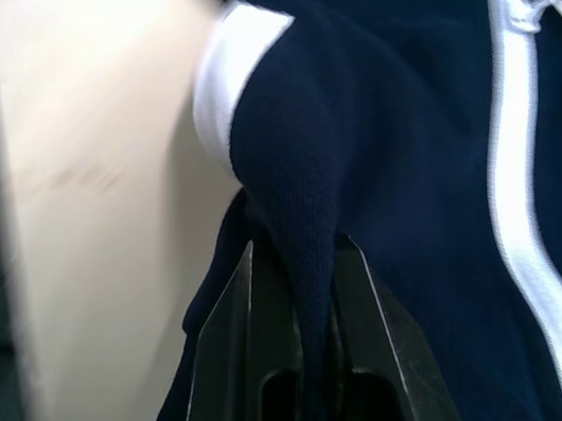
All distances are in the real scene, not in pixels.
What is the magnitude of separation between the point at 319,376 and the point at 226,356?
0.048ft

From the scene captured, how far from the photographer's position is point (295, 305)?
0.066 metres

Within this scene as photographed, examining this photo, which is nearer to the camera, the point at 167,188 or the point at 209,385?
the point at 209,385

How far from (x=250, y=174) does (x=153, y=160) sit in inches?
3.94

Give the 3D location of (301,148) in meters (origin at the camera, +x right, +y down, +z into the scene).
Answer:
(0.004, -0.012, 0.079)

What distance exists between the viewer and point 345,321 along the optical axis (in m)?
0.062

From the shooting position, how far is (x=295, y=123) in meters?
0.084

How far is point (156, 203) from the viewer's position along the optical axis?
0.162 m

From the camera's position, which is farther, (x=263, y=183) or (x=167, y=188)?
(x=167, y=188)

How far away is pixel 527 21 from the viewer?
15.6 cm

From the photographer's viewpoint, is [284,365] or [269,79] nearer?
[284,365]

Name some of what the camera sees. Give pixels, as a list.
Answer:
- white strip (218, 75)

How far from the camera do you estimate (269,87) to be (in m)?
0.091

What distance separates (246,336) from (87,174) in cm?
13.1

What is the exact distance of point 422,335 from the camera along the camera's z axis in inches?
2.55

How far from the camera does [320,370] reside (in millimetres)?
63

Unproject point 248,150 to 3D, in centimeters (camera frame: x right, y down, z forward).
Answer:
(-0.6, -1.2, 8.2)

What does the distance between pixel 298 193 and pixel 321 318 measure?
0.021 metres
